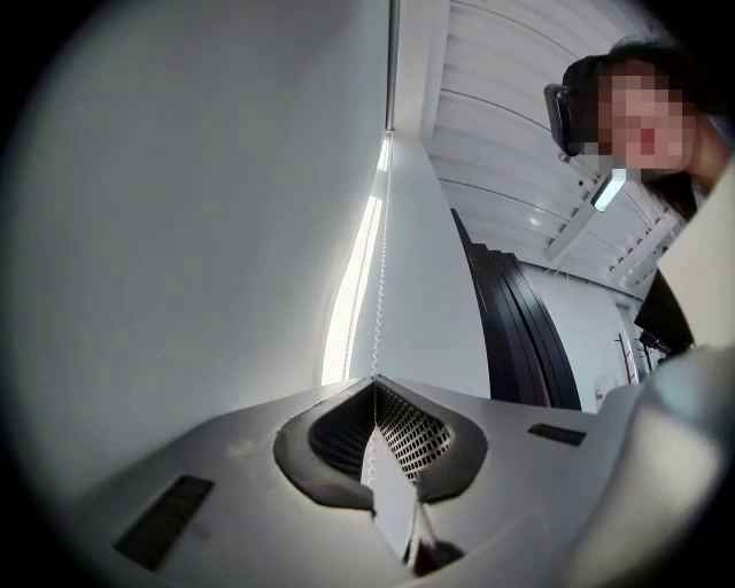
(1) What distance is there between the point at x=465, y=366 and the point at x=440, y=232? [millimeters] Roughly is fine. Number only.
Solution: 256
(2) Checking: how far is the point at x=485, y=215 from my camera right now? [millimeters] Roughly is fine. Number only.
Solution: 1530
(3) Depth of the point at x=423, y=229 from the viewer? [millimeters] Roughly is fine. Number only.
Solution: 329
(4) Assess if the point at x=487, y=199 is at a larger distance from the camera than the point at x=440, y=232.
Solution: yes
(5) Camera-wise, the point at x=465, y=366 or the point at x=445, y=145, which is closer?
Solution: point at x=465, y=366
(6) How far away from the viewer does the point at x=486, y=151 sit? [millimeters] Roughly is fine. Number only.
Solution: 1051
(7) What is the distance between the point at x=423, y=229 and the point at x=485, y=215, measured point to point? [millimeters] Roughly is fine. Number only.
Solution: 1764
